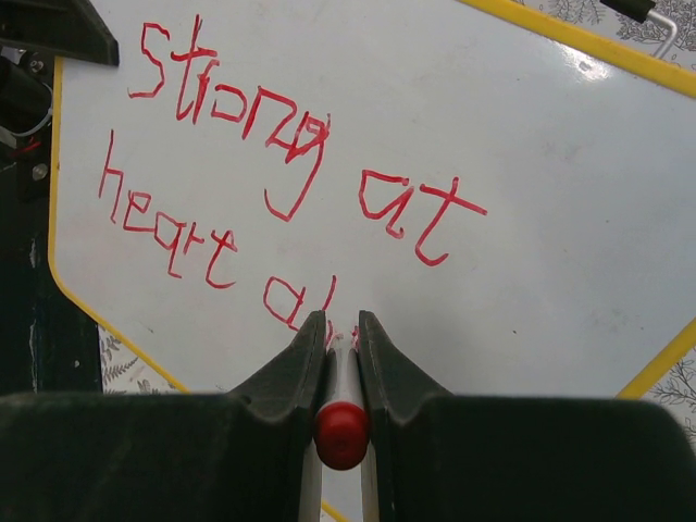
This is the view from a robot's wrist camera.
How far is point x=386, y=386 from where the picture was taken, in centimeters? 8.5 cm
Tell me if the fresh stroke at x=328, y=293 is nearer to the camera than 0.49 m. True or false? true
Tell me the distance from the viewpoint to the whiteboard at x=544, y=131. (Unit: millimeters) 153 mm
